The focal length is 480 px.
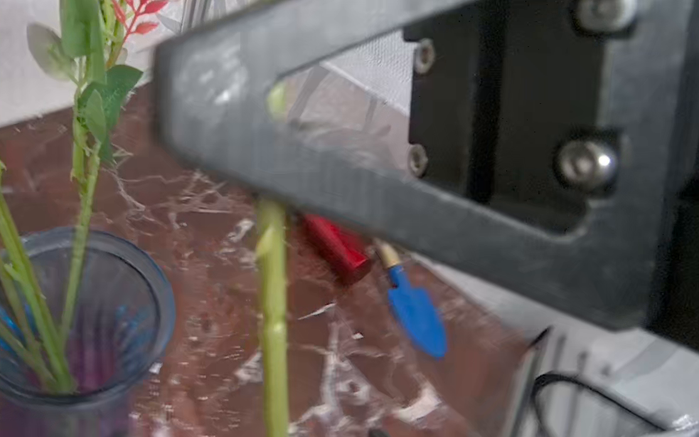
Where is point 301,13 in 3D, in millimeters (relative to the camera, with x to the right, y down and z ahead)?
(-7, -25, 61)

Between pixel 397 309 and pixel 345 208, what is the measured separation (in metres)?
0.592

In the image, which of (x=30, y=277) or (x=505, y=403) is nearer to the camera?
(x=30, y=277)

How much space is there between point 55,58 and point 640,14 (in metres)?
0.240

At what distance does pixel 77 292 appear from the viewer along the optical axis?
0.253 metres

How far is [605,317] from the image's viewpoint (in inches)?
3.29

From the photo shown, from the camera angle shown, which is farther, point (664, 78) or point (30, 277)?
point (30, 277)

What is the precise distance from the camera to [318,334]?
570mm

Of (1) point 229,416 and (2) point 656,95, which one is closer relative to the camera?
(2) point 656,95

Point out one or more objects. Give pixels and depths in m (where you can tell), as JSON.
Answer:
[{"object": "blue-rimmed purple glass vase", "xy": [72, 322]}, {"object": "blue trowel", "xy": [419, 308], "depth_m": 0.662}]

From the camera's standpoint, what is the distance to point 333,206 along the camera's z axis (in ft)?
0.227

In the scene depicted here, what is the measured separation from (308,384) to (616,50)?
489 mm

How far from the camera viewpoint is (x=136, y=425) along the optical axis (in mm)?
406

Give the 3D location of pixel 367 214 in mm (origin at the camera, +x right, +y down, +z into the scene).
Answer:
(2, -1, 71)

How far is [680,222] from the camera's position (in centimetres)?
8.2

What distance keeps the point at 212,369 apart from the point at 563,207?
45.5cm

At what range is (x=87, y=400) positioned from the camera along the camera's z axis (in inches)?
7.82

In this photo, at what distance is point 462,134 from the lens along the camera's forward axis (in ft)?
0.303
